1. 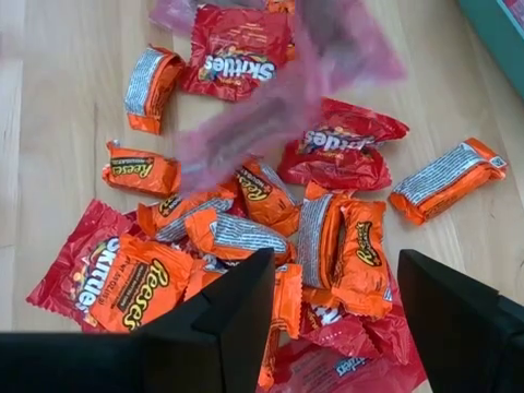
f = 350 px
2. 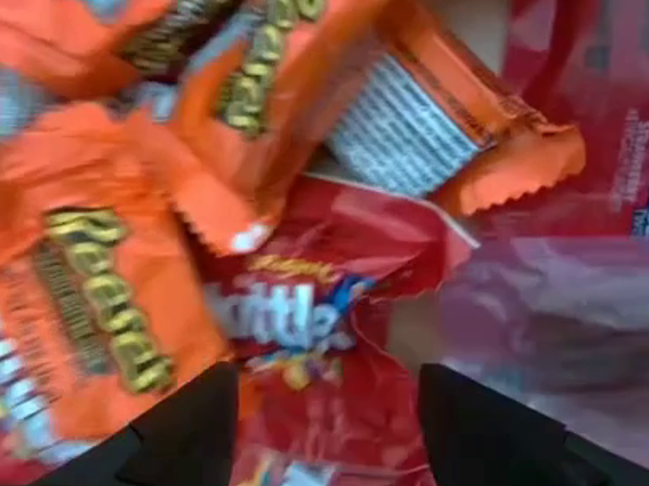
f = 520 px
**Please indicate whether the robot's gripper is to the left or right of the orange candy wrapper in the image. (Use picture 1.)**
left

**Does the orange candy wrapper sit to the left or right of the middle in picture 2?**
left

